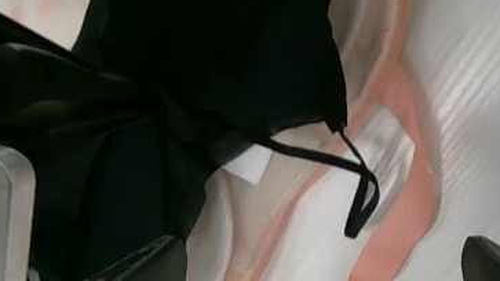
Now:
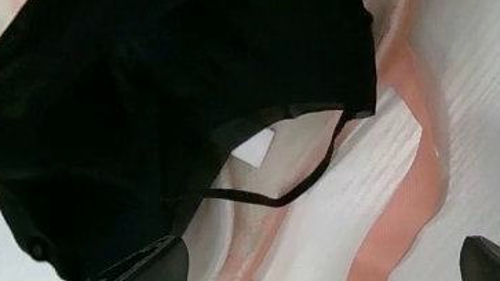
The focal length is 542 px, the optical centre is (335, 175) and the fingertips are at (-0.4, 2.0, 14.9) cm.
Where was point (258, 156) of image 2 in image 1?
[256, 173]
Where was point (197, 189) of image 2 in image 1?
[196, 202]
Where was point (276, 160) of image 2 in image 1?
[273, 178]
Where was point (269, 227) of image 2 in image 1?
[267, 243]
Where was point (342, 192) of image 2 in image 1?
[339, 209]
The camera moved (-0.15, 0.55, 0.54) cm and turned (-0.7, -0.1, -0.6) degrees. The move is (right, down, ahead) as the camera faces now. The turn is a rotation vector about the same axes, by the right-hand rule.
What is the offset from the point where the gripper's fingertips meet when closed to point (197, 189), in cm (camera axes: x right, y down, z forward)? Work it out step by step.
In image 1: (196, 202)
Lens distortion: small
With the camera's turn undone = (196, 202) rotated by (0.7, 0.1, 0.6) degrees = (197, 194)
Parallax in y = 194 - 189 = 5 px, too small to triangulate
Depth ≈ 27.1 cm
Right of the camera = (x - centre x) * depth / focal length = (197 - 335) * 27.1 / 542 = -6.9 cm
Down from the camera = (y - centre y) * depth / focal length = (189 - 175) * 27.1 / 542 = 0.7 cm
From the fingertips = (right, down, depth) - fingertips = (-6.9, 0.7, 27.1) - (-0.4, 2.0, 14.9) = (-6.5, -1.3, 12.2) cm
Between the fingers? no
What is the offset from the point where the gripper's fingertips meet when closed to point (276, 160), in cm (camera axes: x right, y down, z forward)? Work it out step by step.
In image 1: (273, 178)
Lens distortion: small
With the camera's turn undone = (273, 178) rotated by (0.7, 0.1, 0.6) degrees = (274, 171)
Parallax in y = 171 - 160 = 11 px
Pixels from centre = 171 - 175 = -4 px
Depth = (focal length * move down - pixels from centre * move ahead) / parallax = (542 * 0.55 - (-4) * 0.54) / 11 = (298.1 - (-2.16)) / 11 = 300.26 / 11 = 27.3 cm
Right of the camera = (x - centre x) * depth / focal length = (276 - 335) * 27.3 / 542 = -3.0 cm
Down from the camera = (y - centre y) * depth / focal length = (160 - 175) * 27.3 / 542 = -0.8 cm
From the fingertips = (right, down, depth) - fingertips = (-3.0, -0.8, 27.3) - (-0.4, 2.0, 14.9) = (-2.6, -2.8, 12.4) cm
Between the fingers? no
